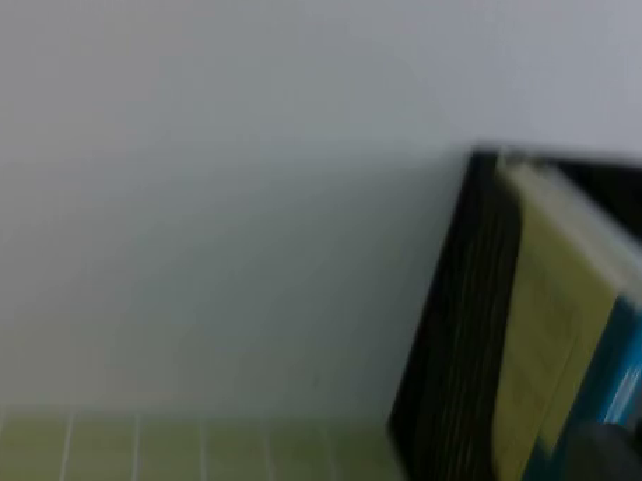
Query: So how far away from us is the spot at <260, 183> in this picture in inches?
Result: Its depth is about 22.0 in.
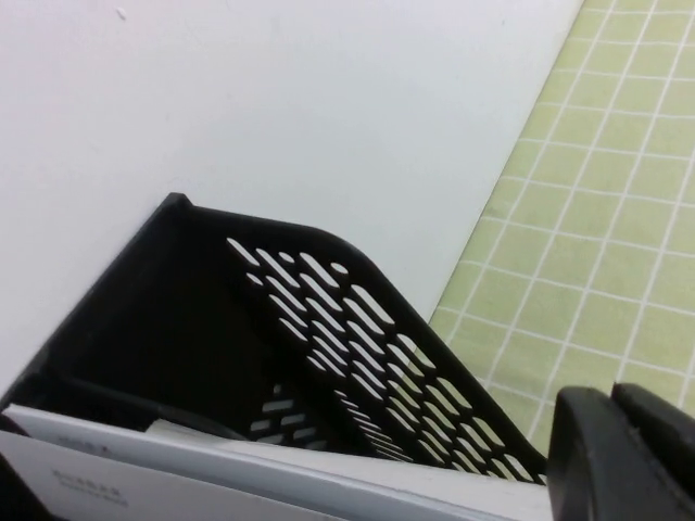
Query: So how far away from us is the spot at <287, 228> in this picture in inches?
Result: Its depth is about 9.8 in.
